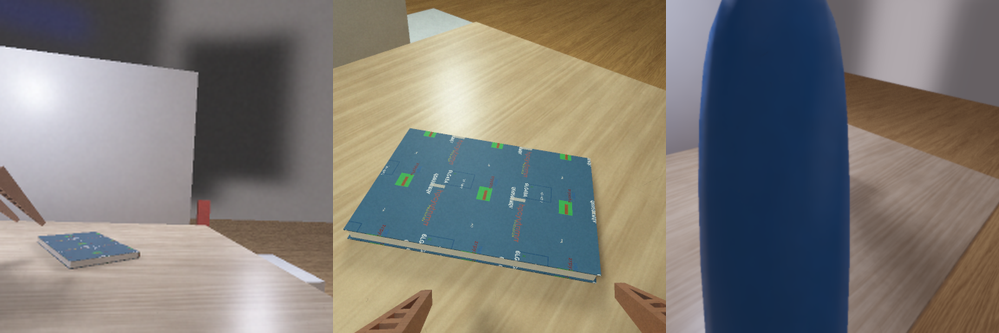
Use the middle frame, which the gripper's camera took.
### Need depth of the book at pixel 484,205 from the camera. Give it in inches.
Somewhere near 9.6 inches.

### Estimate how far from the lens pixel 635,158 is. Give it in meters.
Maybe 0.324 meters.

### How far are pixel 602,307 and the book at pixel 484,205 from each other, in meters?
Just about 0.112 meters.

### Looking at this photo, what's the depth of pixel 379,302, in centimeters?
19.6 centimeters from the camera.

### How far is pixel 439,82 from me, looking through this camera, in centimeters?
It's roughly 40.7 centimeters from the lens.

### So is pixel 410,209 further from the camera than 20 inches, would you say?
nope

